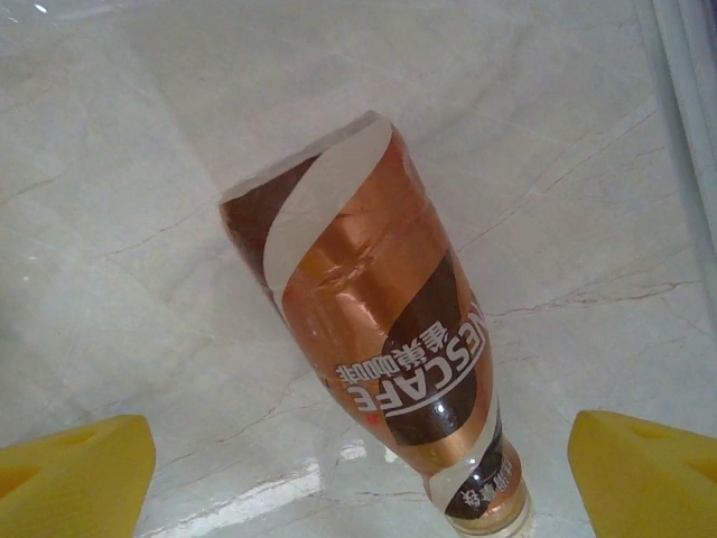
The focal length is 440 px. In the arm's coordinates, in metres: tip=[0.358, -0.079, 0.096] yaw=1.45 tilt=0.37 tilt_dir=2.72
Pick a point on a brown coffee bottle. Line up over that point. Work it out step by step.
Brown coffee bottle: pixel (382, 336)
Where the gripper would land: (346, 383)
Error right in the picture ≈ 0.009 m
Error up in the picture ≈ 0.015 m
Picture right, in the arm's axes = (cos(yaw), sin(yaw)) = (cos(1.45), sin(1.45)) = (0.121, 0.993)
Picture up, in the arm's axes = (-sin(yaw), cos(yaw)) = (-0.993, 0.121)
Move = error right × picture right + error up × picture up = 0.009 × (0.121, 0.993) + 0.015 × (-0.993, 0.121) = (-0.014, 0.011) m
Goal = tip + move = (0.358, -0.079) + (-0.014, 0.011) = (0.344, -0.068) m
Distance to move = √((-0.014)² + 0.011²) = 0.018 m
Lined up before moving (within 0.02 m)? 0.018 < 0.02, so yes
